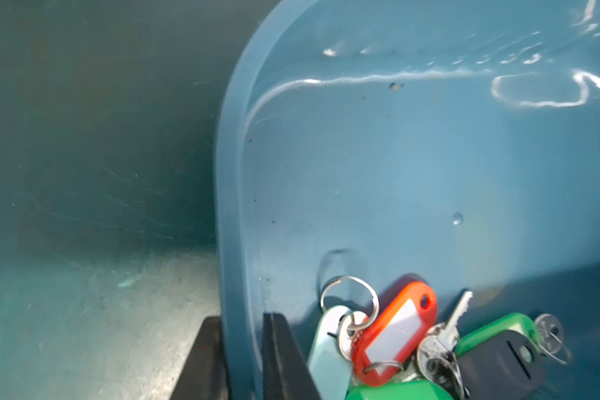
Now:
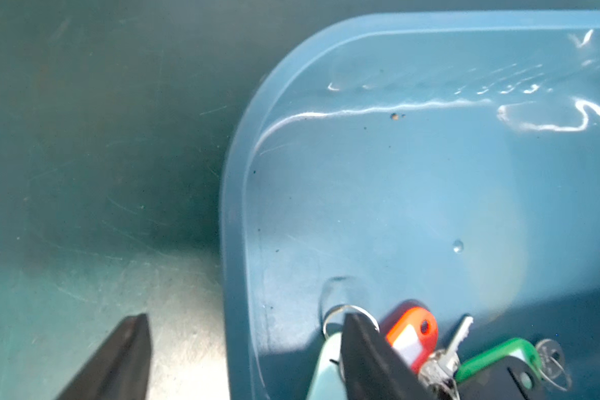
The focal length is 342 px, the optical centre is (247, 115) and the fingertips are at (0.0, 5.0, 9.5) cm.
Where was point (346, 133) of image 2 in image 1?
[343, 102]
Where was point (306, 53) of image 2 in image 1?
[299, 0]
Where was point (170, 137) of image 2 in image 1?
[164, 106]
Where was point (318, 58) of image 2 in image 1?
[312, 6]
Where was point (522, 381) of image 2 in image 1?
[522, 355]
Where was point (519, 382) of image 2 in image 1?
[519, 356]
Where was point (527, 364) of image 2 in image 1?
[526, 338]
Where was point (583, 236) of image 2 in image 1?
[582, 210]
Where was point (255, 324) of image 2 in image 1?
[250, 294]
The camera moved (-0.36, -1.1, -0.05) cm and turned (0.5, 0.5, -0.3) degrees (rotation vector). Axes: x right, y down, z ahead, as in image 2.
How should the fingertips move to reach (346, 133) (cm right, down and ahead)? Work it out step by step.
Match in image 1: (343, 102)
Lens distortion: small, but non-square pixels can throw off triangulation
Depth by eye ~ 15.8 cm
Right of the camera = (x - centre x) * depth / focal length = (346 - 247) * 15.8 / 342 = 4.6 cm
Down from the camera = (y - centre y) * depth / focal length = (133 - 115) * 15.8 / 342 = 0.8 cm
Offset = (right, down, depth) - fingertips = (4.6, 0.8, 15.8) - (0.0, 5.0, 9.5) = (4.6, -4.2, 6.3) cm
Between the fingers? no
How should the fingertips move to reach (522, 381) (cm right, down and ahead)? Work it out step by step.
Match in image 1: (522, 355)
Lens distortion: small
Corrected for the turn = (522, 355) rotated by (-0.5, -0.5, 0.3) degrees = (518, 359)
Disparity in y = 359 - 381 = -22 px
Pixels from centre = 359 - 115 = 244 px
Depth = (focal length * move down - pixels from centre * move ahead) / disparity = (342 * (-1.1) - 244 * (-0.05)) / (-22) = (-376.2 - (-12.2)) / (-22) = -364 / (-22) = 16.5 cm
Right of the camera ~ 13.4 cm
Down from the camera ~ 12.0 cm
Offset = (right, down, depth) - fingertips = (13.4, 12.0, 16.5) - (0.0, 5.0, 9.5) = (13.4, 7.0, 7.0) cm
Between the fingers? no
